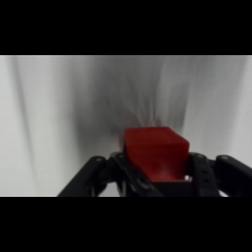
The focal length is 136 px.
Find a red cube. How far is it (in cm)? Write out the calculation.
Position in the image: (154, 151)
Endpoints: (125, 153), (188, 153)
Apparent size = 188 - 125 = 63 px
Real size: about 5.5 cm
Depth = focal length * real size / apparent size = 136 * 5.5 / 63 = 11.9 cm
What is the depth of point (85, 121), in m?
0.177
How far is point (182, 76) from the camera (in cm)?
17.4
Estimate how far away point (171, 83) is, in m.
0.174
